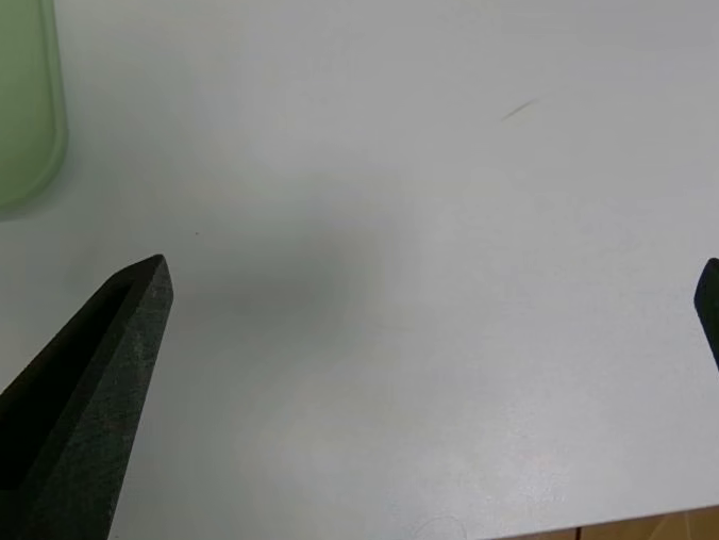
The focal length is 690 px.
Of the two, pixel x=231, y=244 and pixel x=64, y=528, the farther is pixel x=231, y=244.
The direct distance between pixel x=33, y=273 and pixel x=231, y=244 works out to 3.4 inches.
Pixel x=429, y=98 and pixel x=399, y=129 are 0.8 inches apart.
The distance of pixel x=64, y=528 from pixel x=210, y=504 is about 9.1 inches.
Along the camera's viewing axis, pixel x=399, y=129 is 12.4 inches out.
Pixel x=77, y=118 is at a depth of 12.1 inches.
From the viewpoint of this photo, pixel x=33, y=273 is 11.8 inches away.
